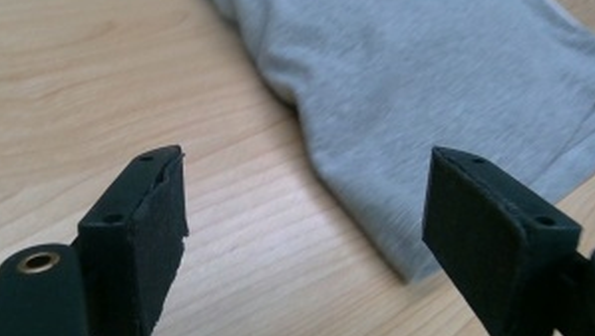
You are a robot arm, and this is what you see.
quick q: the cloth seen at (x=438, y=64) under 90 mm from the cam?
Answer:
no
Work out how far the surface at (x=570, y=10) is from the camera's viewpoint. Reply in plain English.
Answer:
It's 361 mm away.
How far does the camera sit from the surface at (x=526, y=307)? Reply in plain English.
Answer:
The camera is 74 mm from the surface at (x=526, y=307).
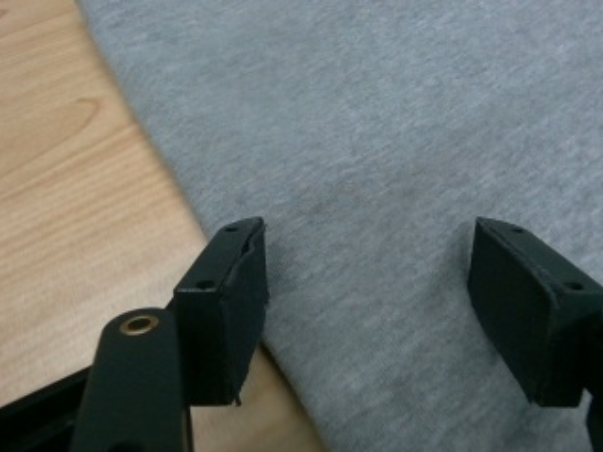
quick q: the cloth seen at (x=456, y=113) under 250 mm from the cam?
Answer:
yes
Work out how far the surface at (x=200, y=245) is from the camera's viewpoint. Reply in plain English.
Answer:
It's 114 mm away.
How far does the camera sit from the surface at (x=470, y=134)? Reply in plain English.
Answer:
The camera is 113 mm from the surface at (x=470, y=134).
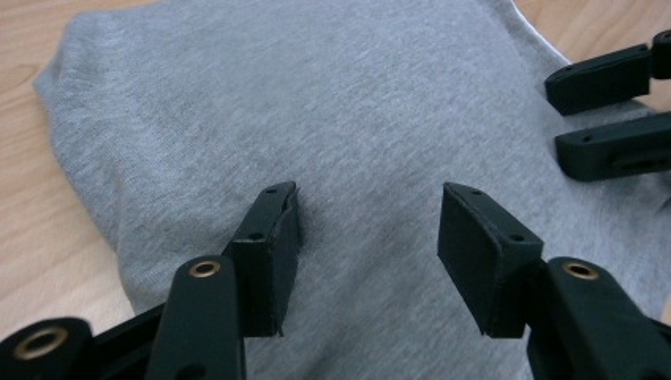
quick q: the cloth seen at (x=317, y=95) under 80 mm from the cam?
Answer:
no
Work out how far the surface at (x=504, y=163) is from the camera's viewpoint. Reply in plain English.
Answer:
It's 126 mm away.
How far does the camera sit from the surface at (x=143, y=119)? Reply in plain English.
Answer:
The camera is 118 mm from the surface at (x=143, y=119).
